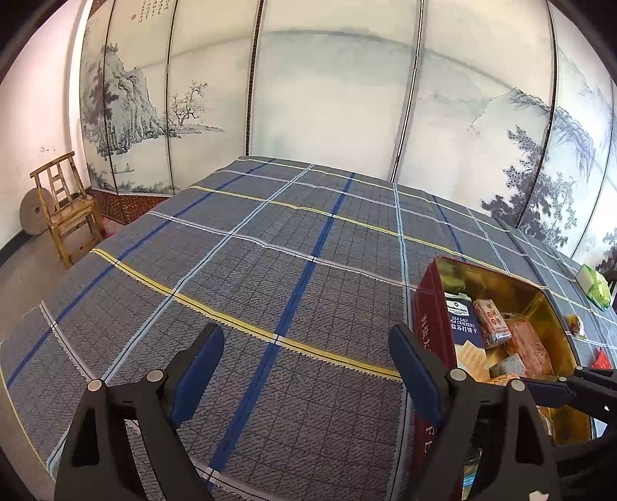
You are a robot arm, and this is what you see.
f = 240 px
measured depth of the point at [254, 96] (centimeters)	63.2
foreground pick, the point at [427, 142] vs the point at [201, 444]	point at [201, 444]
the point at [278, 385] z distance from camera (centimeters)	14.2
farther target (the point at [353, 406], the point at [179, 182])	point at [179, 182]
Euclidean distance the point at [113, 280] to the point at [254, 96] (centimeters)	71.9
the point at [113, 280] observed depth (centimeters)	19.0
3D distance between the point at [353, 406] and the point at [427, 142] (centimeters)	71.1
